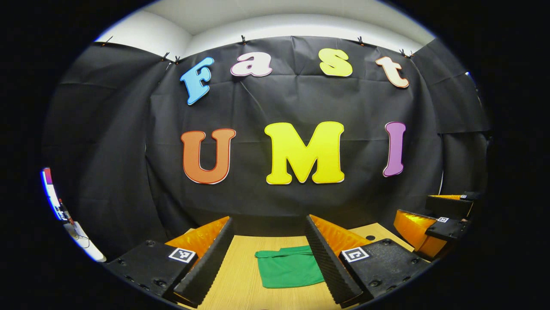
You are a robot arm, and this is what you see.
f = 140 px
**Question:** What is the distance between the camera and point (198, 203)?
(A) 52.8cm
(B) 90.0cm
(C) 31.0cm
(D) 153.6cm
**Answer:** A

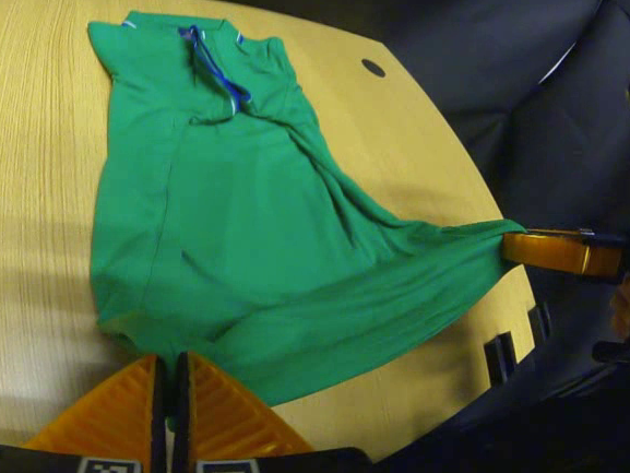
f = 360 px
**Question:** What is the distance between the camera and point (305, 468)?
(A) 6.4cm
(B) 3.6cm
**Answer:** A

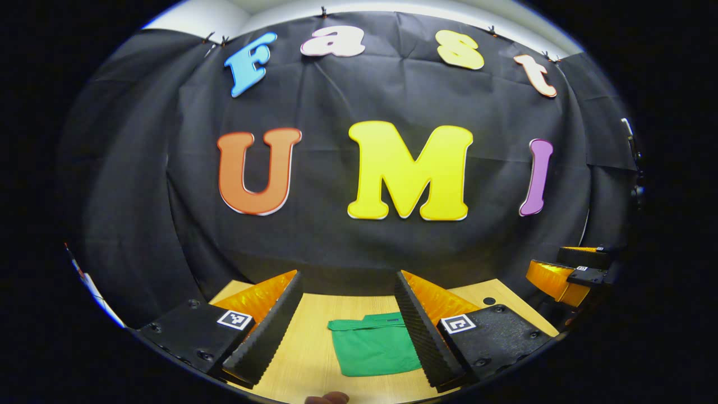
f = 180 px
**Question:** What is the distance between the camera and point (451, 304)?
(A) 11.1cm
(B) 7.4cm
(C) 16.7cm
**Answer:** B

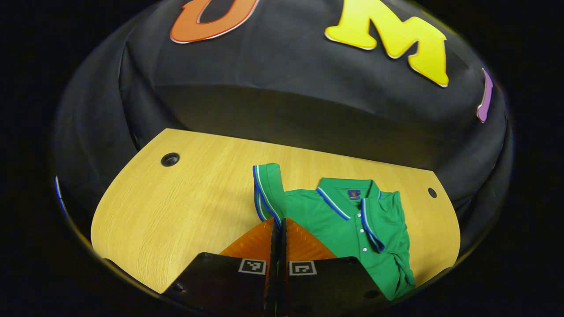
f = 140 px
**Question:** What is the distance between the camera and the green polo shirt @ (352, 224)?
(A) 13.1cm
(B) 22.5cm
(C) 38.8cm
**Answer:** B

